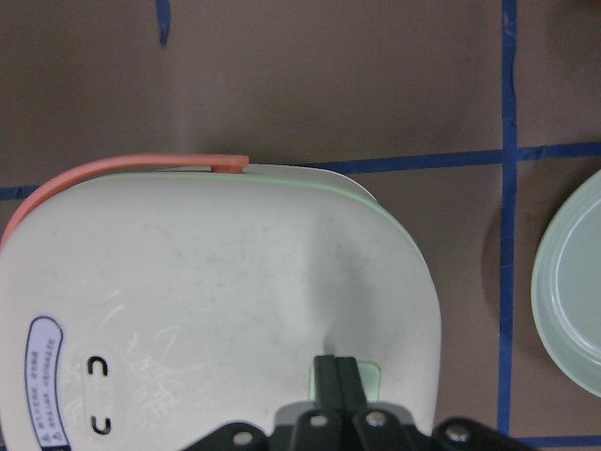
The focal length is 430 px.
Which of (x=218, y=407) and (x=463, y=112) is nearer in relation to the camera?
(x=218, y=407)

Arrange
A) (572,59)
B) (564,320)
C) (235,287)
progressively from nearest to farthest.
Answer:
(235,287) → (572,59) → (564,320)

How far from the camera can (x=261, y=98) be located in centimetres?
32.0

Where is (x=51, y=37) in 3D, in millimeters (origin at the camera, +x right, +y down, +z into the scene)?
(-191, -139, 323)

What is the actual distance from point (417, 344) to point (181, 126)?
9.68 inches

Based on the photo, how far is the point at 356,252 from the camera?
6.10 inches

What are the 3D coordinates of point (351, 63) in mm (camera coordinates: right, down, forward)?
(32, -114, 310)

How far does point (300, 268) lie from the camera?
0.154 meters

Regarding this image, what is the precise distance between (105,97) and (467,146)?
0.272 m

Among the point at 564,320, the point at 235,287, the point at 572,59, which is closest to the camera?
the point at 235,287

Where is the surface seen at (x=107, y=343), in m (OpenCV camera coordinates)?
(-0.074, 0.045, 0.162)

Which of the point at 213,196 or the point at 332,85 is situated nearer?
the point at 213,196

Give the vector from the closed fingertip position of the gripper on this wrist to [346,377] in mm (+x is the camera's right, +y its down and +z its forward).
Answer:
(2, -10, -18)

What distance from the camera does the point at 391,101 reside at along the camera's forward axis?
31.4cm

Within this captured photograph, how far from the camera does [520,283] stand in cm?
33.3

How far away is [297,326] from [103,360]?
75 mm

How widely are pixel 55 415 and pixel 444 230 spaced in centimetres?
26.8

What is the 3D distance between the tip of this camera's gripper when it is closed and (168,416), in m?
0.065

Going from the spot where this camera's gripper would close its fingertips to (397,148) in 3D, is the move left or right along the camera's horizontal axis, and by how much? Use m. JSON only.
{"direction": "right", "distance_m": 0.057}

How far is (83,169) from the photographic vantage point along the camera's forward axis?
194 millimetres

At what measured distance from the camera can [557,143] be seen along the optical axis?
0.310 meters

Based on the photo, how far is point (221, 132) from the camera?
0.327 metres

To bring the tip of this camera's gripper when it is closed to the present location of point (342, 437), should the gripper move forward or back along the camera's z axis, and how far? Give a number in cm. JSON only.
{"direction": "back", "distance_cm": 5.1}

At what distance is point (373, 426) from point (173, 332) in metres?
0.083

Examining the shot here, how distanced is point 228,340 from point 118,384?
4.7cm

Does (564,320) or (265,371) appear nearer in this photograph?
(265,371)

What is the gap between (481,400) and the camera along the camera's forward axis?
355 mm
